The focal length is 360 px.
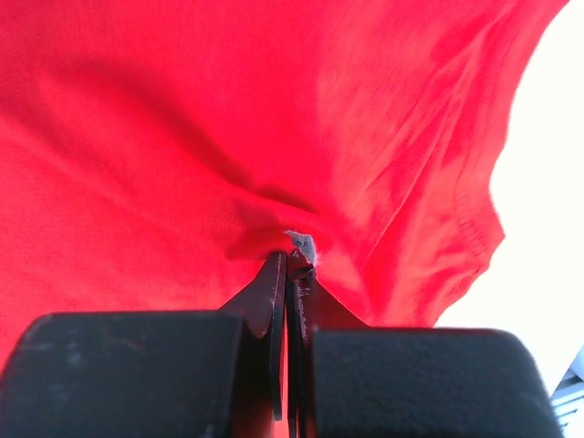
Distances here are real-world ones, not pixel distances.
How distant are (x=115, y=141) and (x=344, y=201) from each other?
4.04 inches

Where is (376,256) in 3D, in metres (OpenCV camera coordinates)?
(0.047, 0.022, 0.202)

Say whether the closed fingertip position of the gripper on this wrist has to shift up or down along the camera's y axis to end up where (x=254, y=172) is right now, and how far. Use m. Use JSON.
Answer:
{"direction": "up", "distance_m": 0.038}

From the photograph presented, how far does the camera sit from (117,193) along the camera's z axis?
0.14 metres

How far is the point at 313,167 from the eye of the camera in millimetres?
161

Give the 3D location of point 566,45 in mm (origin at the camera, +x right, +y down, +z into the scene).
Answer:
(138, -88, 179)

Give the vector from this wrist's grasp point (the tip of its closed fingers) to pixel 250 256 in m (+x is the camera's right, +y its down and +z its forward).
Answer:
(-0.018, 0.001, 0.025)

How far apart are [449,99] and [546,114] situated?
7.5 centimetres

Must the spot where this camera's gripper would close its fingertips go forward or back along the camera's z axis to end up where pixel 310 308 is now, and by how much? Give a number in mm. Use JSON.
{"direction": "back", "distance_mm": 62}

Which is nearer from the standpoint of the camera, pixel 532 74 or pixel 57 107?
pixel 57 107

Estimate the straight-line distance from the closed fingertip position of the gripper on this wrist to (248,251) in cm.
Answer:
3.0

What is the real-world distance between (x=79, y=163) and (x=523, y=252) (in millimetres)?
274

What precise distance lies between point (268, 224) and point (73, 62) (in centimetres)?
9.6

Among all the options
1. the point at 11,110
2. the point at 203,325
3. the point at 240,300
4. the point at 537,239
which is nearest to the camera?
the point at 203,325

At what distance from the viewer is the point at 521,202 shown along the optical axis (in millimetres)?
225

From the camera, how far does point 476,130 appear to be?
179 millimetres

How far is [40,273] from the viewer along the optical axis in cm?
15.0

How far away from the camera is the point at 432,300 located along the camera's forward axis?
23.2 centimetres

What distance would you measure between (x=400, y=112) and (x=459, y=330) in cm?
14.5

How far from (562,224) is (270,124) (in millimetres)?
229

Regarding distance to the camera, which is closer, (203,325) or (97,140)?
(203,325)

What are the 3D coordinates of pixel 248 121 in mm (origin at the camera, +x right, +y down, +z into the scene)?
(-18, -39, 143)

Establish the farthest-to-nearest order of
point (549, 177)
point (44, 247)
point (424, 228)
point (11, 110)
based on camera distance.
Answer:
point (549, 177) → point (424, 228) → point (44, 247) → point (11, 110)

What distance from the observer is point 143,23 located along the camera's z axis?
0.385ft

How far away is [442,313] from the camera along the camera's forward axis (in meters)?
0.25

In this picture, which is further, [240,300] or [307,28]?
[307,28]

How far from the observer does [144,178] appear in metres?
0.14
